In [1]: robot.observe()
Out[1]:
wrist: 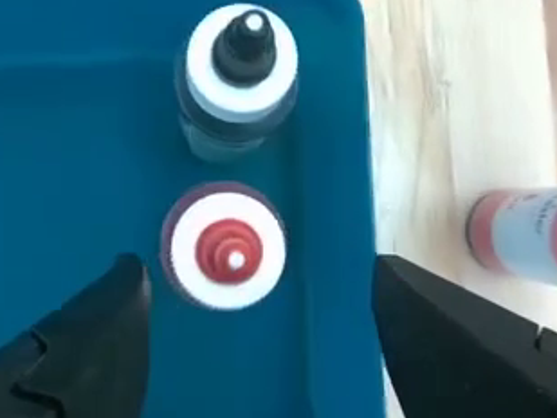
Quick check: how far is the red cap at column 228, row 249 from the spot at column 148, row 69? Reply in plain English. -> 124 millimeters
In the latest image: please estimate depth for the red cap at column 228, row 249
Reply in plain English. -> Estimated at 133 millimeters.
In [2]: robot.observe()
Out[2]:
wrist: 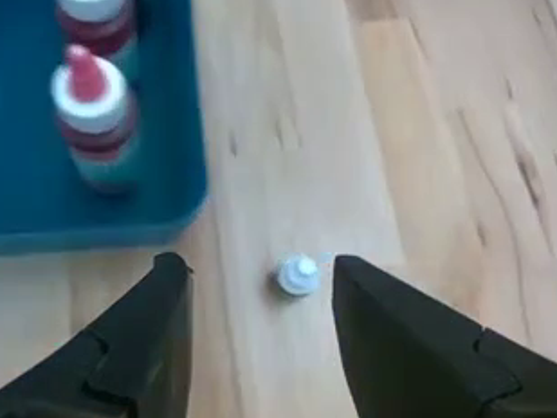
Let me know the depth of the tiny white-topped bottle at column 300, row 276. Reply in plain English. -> It's 266 millimeters away.
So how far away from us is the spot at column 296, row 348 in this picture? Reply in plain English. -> 300 millimeters or so.
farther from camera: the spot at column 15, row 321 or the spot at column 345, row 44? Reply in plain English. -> The spot at column 345, row 44 is farther.
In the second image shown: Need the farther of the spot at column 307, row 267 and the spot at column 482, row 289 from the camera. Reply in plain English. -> Looks like the spot at column 482, row 289.
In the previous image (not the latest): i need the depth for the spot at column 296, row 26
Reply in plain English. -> About 192 millimeters from the camera.
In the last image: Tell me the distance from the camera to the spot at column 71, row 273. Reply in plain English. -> That's 292 millimeters.
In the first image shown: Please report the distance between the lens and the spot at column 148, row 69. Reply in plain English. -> I'd estimate 230 millimeters.
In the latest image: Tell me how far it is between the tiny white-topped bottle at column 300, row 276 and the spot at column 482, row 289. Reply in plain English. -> Roughly 113 millimeters.
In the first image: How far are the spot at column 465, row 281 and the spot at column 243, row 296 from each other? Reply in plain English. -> approx 141 millimeters
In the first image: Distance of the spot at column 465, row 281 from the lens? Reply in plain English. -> The camera is 250 millimeters from the spot at column 465, row 281.
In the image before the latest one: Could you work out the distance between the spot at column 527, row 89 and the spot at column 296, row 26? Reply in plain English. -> ~115 millimeters
